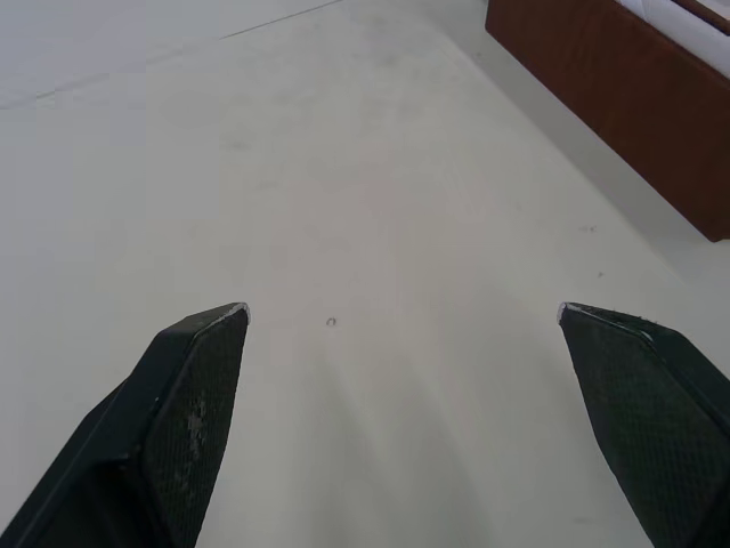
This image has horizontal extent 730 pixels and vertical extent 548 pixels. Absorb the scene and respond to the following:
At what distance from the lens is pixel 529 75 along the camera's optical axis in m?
0.23

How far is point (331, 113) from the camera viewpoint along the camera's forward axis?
0.23 meters

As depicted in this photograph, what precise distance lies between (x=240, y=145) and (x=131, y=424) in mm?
185

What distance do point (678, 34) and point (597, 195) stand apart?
61 mm

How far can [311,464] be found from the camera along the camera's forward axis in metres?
0.14

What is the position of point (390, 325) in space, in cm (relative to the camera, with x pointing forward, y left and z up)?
(16.4, -0.9, -1.9)

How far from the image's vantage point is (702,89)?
0.504 ft

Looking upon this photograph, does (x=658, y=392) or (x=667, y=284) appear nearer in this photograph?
(x=658, y=392)

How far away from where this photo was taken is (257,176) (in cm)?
20.9

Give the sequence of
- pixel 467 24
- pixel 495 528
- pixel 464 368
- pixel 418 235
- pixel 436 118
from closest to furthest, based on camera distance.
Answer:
pixel 495 528, pixel 464 368, pixel 418 235, pixel 436 118, pixel 467 24

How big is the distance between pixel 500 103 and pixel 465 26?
0.07 metres

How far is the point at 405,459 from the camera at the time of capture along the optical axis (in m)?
0.14

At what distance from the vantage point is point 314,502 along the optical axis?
0.13m

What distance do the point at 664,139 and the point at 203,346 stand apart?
0.611 ft

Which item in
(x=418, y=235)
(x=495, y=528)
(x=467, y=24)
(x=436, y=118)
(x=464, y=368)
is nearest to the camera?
(x=495, y=528)

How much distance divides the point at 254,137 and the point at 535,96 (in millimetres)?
141

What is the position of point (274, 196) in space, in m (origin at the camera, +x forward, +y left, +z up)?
(0.201, 0.041, 0.034)

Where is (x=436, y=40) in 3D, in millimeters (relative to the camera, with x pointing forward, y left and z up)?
(253, -40, 131)

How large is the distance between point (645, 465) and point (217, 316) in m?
0.08

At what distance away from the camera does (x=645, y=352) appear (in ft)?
0.23

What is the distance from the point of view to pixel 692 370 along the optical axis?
0.211 feet

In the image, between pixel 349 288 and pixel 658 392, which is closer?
pixel 658 392

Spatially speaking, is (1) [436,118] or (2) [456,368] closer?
(2) [456,368]
